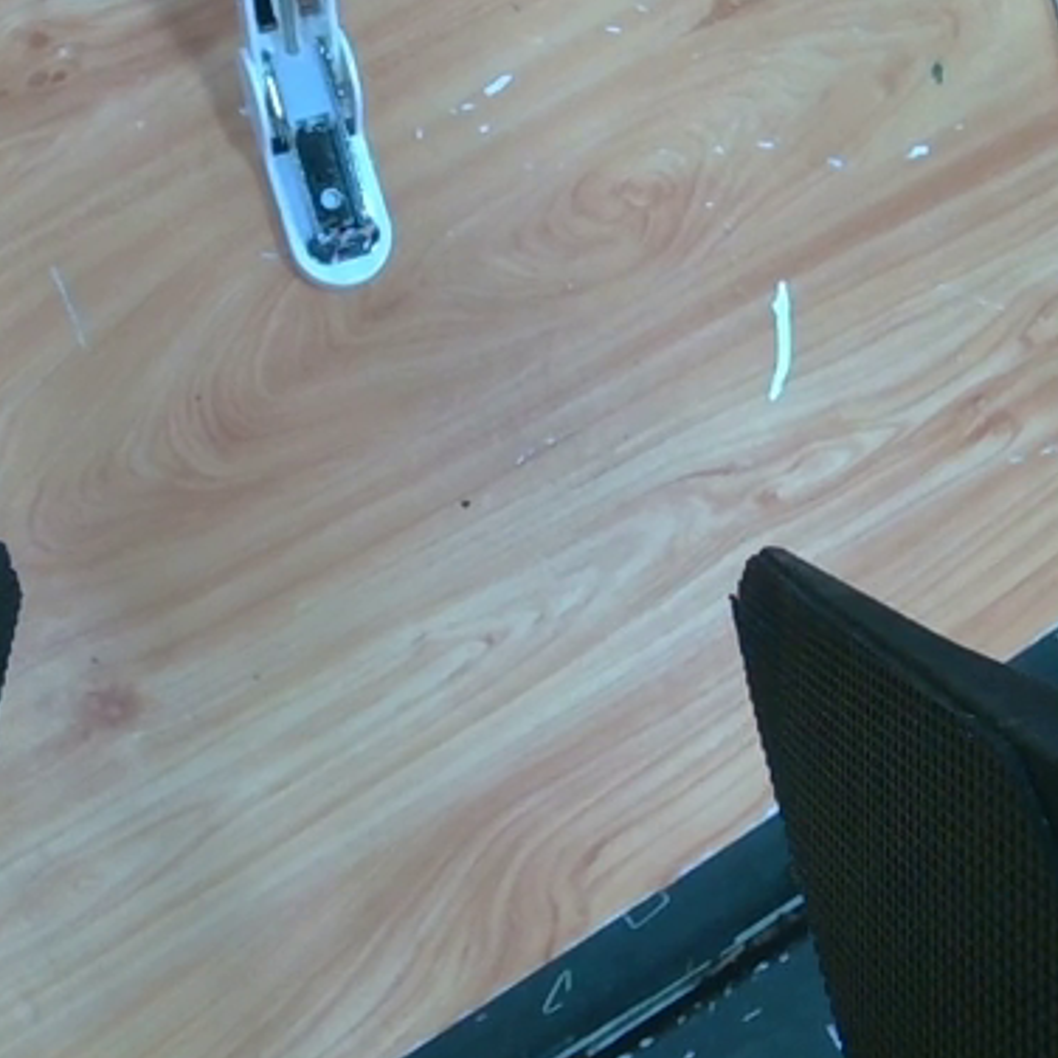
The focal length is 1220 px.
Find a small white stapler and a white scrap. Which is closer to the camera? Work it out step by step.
Small white stapler: at (302, 94), depth ≈ 31.1 cm
White scrap: at (783, 327), depth ≈ 34.2 cm
Depths: 31.1 < 34.2
Closer: small white stapler
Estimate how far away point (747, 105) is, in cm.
34.7
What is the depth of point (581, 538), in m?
0.329
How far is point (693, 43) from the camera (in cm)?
34.7
